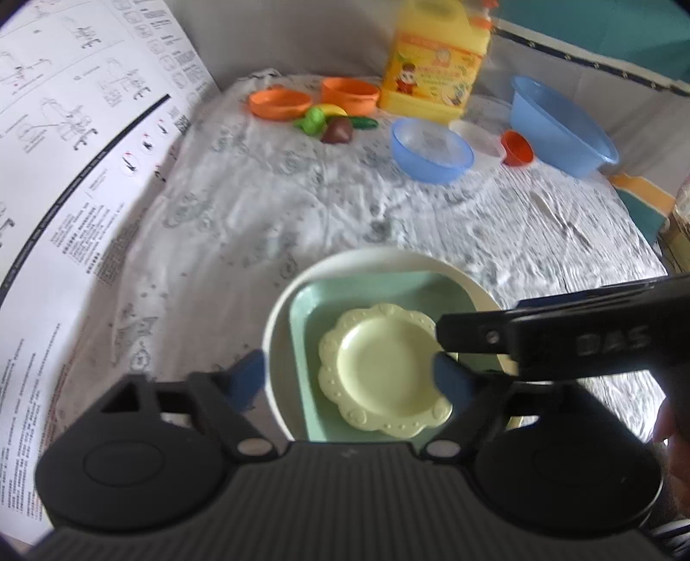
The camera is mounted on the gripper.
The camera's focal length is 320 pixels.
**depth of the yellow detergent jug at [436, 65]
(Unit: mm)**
406mm

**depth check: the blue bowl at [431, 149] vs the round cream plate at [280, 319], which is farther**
the blue bowl

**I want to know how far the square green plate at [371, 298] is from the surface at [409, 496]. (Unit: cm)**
19.4cm

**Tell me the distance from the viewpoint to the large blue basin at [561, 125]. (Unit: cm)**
40.9cm

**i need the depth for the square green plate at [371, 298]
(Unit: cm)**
23.9cm

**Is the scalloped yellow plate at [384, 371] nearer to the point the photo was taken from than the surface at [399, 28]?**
yes

